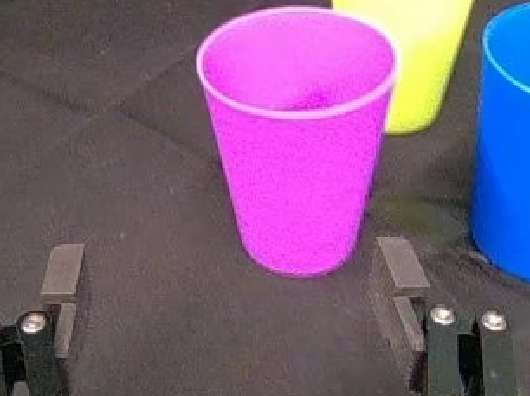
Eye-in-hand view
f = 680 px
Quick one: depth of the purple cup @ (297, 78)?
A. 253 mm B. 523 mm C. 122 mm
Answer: A
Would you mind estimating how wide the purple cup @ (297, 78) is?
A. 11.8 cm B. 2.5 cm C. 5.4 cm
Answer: C
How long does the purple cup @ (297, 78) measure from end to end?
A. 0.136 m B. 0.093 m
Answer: B
